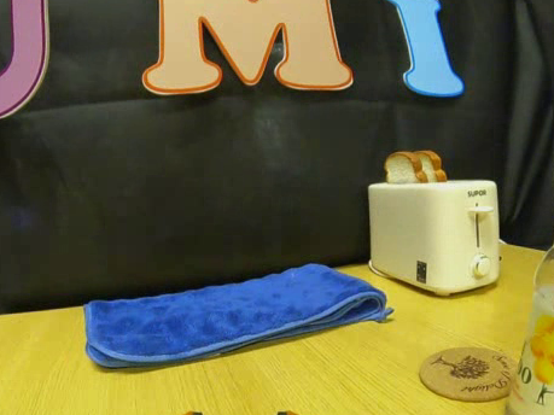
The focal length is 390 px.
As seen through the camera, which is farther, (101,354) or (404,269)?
(404,269)

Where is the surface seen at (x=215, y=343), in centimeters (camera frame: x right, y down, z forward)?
(-5.7, 14.5, 34.0)

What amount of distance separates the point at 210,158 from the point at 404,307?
13.70 inches

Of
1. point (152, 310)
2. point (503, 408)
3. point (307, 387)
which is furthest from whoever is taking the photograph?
point (152, 310)

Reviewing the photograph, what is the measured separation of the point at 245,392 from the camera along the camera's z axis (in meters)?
0.26

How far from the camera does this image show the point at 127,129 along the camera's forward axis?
19.89 inches

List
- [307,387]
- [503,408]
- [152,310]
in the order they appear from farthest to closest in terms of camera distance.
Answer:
[152,310]
[307,387]
[503,408]

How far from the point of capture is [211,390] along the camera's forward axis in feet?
0.89

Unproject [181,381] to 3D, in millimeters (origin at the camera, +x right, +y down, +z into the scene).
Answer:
(-78, 165, 285)

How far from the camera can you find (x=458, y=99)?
0.66m

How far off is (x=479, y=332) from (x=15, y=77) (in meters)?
0.67

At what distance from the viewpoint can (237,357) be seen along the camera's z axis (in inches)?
13.01

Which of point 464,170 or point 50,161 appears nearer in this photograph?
point 50,161

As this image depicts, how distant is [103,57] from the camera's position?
47.7 centimetres

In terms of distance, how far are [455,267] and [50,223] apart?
551mm

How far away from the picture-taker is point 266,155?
0.57m

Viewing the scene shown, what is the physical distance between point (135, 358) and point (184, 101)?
0.39 metres

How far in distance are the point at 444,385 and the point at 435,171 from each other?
32.4cm

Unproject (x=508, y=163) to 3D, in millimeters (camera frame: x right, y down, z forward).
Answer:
(454, -111, 660)

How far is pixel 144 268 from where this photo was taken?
1.780ft

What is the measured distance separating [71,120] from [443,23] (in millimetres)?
690

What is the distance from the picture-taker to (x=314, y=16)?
557 millimetres

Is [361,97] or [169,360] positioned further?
[361,97]
